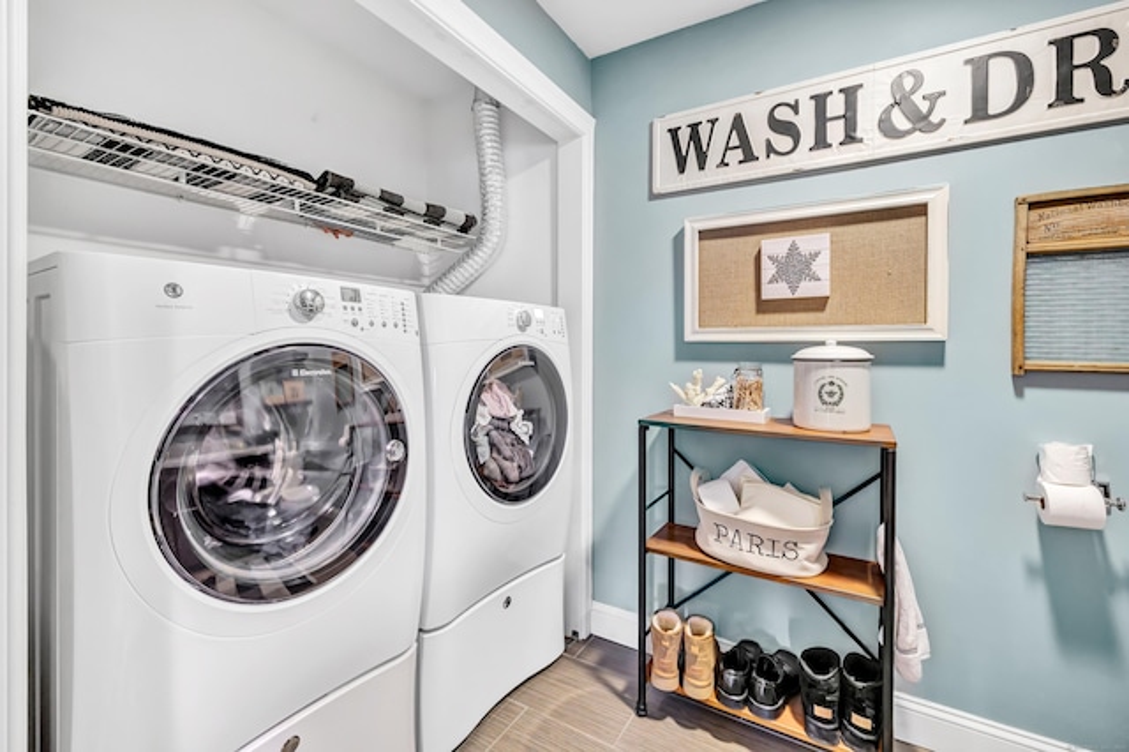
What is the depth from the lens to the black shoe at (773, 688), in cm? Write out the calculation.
Edge pixels: (775, 651), (775, 718)
Real size across the line of sight ≈ 20.2 cm
Size in pixels = 718 - 651 = 67 px
Focal length ≈ 490 px
Distance from the camera = focal length · real size / size in pixels = 490 · 20.2 / 67 = 147.7 cm
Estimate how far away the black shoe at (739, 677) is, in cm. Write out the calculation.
Edge pixels: (745, 639), (725, 705)
Real size across the line of sight ≈ 20.9 cm
Size in pixels = √((745 - 725)² + (705 - 639)²) = 69 px
Distance from the camera = focal length · real size / size in pixels = 490 · 20.9 / 69 = 148.4 cm
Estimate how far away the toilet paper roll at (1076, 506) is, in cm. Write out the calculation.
Edge pixels: (1037, 505), (1107, 514)
Real size across the line of sight ≈ 16.7 cm
Size in pixels = √((1107 - 1037)² + (514 - 505)²) = 71 px
Distance from the camera = focal length · real size / size in pixels = 490 · 16.7 / 71 = 115.3 cm
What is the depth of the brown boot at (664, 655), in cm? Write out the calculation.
Edge pixels: (666, 608), (666, 691)
Real size across the line of sight ≈ 25.9 cm
Size in pixels = 691 - 608 = 83 px
Distance from the camera = focal length · real size / size in pixels = 490 · 25.9 / 83 = 152.9 cm
